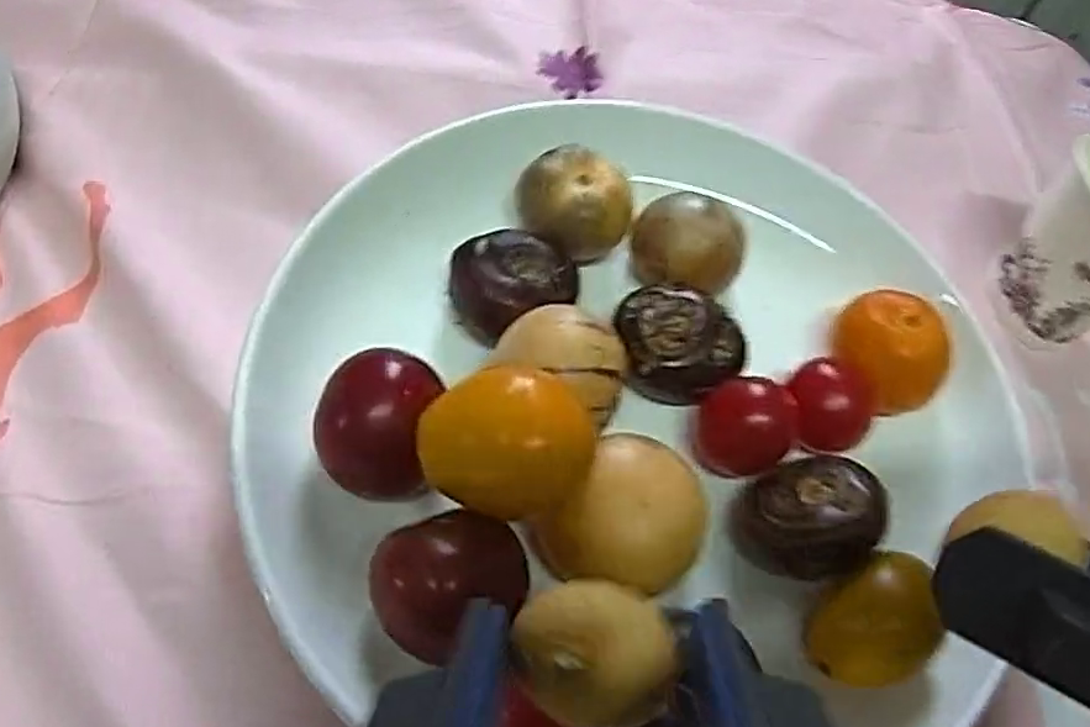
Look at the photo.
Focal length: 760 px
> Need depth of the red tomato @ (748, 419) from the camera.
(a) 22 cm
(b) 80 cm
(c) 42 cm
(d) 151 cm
a
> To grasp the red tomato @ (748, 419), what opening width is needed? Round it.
3 cm
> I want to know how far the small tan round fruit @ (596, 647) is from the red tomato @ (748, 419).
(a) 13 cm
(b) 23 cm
a
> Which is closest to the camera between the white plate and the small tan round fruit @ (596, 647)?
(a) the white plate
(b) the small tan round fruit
b
